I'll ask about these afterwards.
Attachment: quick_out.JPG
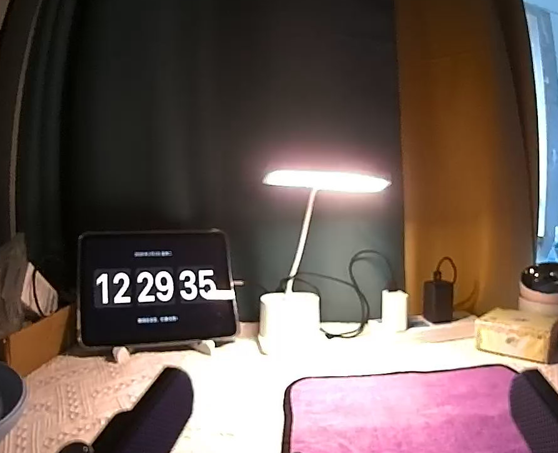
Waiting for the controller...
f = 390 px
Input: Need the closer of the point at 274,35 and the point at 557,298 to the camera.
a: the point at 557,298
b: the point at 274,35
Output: a
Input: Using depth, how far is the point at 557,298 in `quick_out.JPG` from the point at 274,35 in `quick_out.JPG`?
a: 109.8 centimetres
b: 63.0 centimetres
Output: b
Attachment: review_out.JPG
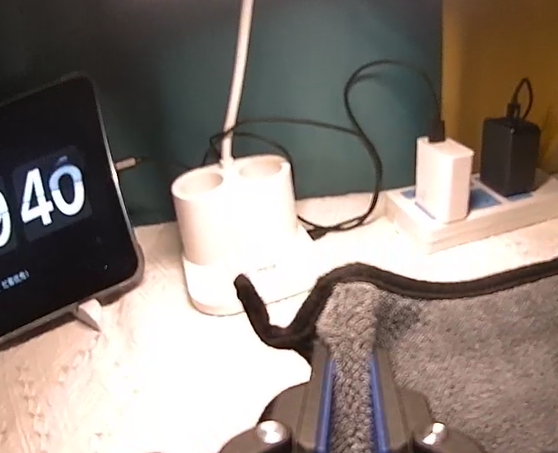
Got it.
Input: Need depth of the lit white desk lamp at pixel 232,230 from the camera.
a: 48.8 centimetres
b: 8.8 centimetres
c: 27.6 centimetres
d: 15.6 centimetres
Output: c
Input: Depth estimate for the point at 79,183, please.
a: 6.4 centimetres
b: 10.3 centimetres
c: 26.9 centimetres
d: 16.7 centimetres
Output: c
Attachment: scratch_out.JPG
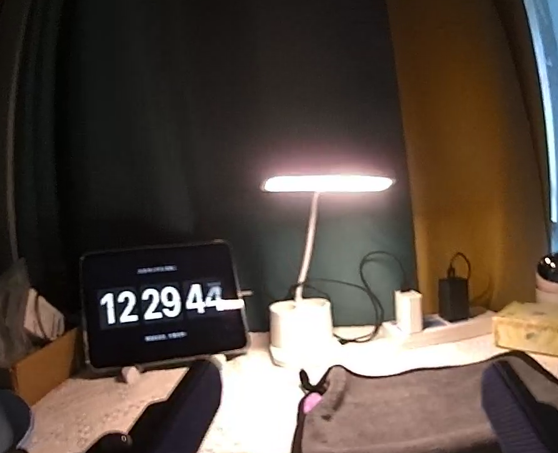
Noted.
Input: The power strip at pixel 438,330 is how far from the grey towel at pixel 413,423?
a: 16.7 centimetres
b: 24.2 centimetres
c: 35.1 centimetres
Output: b
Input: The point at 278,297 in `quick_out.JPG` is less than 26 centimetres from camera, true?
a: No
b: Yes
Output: a
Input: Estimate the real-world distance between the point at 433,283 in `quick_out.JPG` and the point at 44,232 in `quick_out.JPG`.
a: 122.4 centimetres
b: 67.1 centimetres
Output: b
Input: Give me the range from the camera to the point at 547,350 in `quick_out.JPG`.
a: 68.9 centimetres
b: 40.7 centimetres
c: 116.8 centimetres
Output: b
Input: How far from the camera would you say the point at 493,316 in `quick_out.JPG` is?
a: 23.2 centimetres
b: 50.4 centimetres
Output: b
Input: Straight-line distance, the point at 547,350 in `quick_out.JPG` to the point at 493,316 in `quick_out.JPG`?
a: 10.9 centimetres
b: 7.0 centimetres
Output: a
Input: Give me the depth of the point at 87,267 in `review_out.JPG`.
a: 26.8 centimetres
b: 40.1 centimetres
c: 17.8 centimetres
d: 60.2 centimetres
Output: a
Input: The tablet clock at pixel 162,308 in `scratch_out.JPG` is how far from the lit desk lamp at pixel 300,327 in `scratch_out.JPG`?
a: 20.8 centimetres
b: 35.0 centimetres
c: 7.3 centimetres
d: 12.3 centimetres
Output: a
